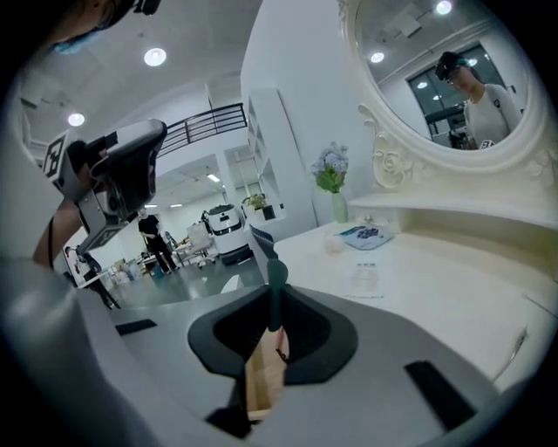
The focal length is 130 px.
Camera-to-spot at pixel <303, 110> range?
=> ~0.69 m
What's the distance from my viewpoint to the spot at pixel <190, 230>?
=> ~2.56 m
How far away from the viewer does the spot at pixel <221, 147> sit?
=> ~2.59 m
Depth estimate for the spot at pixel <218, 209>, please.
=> ~2.11 m
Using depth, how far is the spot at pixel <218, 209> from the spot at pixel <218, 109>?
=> ~2.61 m
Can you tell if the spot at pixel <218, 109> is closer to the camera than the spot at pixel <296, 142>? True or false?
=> False
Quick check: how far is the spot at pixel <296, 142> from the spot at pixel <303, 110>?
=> ~0.28 m
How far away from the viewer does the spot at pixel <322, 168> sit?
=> ~0.45 m
